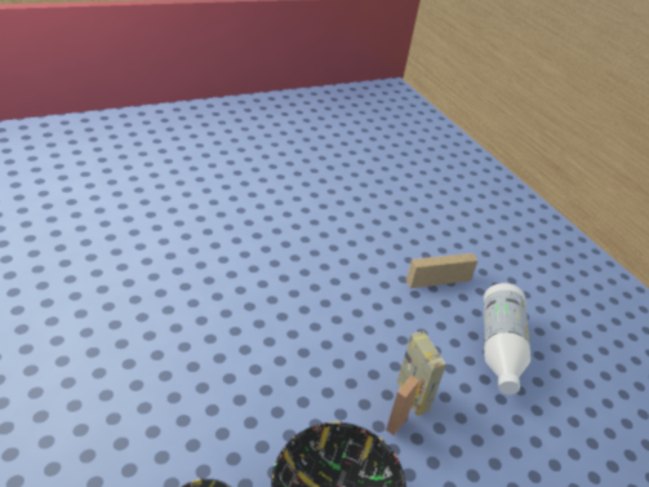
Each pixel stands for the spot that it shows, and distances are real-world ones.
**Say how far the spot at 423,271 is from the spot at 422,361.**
9.7 inches

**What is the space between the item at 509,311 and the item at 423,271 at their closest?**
2.5 inches

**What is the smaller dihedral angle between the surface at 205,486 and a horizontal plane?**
62°

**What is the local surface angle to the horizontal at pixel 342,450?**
49°

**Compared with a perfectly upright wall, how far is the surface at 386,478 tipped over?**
36°

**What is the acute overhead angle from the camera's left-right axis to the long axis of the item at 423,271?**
15°

